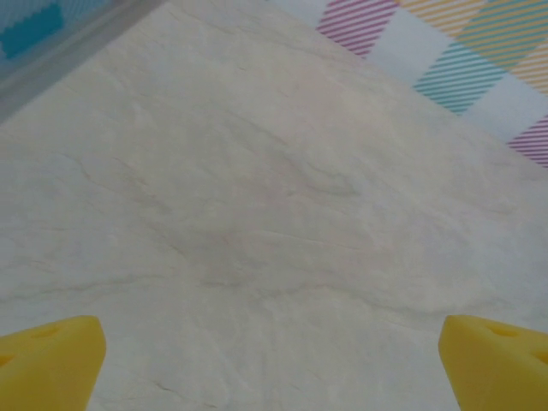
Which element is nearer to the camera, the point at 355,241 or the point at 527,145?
the point at 355,241

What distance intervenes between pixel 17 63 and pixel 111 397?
0.35 meters

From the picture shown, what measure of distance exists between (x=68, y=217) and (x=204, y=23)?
0.30 meters

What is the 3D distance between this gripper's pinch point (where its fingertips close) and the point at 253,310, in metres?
0.20

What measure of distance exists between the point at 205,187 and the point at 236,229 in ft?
0.17

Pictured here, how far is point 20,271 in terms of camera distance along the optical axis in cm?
24.4

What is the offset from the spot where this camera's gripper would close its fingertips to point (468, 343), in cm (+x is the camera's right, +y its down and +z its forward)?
(4.8, -0.1, -1.1)

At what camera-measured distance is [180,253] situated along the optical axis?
11.27 inches

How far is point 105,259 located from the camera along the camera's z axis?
266 mm

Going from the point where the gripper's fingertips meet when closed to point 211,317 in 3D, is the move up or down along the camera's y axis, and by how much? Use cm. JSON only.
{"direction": "down", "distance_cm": 5.4}

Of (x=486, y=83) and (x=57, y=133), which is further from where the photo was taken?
(x=486, y=83)

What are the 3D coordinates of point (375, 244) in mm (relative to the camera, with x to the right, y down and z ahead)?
(111, 40, 352)

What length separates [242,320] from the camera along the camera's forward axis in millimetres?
277

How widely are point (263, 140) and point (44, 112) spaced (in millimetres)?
211

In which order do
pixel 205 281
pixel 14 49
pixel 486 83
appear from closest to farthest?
1. pixel 205 281
2. pixel 14 49
3. pixel 486 83

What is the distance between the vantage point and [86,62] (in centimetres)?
34.7

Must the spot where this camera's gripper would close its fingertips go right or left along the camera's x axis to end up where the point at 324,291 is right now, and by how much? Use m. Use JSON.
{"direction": "right", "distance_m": 0.050}

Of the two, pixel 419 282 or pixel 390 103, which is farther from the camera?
pixel 390 103

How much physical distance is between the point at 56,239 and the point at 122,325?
0.284 ft

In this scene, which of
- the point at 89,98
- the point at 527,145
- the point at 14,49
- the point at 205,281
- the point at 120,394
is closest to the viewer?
the point at 120,394

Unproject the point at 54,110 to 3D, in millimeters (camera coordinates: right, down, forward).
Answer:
(-201, -89, 311)

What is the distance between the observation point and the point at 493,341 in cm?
7.4

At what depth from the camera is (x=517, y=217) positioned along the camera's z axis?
441 mm

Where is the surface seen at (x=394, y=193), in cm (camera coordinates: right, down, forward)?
(14.7, -1.6, 39.4)

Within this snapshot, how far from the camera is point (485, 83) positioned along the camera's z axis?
474 mm

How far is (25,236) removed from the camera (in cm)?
25.6

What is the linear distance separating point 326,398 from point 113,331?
17.4cm
